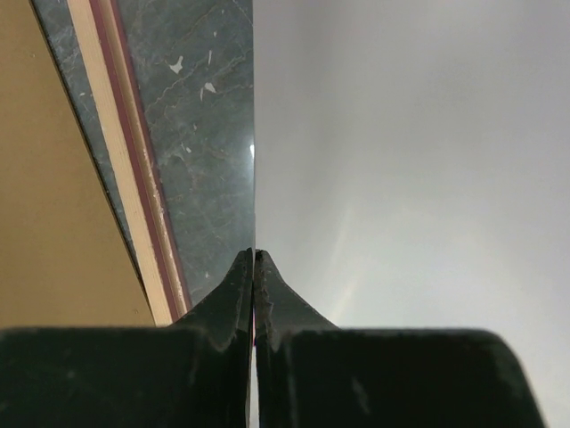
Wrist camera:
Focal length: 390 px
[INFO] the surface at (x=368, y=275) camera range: 25 centimeters
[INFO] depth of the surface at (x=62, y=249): 30 centimeters
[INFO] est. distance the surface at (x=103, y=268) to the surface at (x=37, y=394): 29 centimeters
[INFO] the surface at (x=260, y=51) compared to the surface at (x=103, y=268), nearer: the surface at (x=260, y=51)
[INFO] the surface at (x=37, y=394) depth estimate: 3 centimeters
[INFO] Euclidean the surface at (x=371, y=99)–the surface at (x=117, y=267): 22 centimeters
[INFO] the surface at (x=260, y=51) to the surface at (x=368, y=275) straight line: 15 centimeters
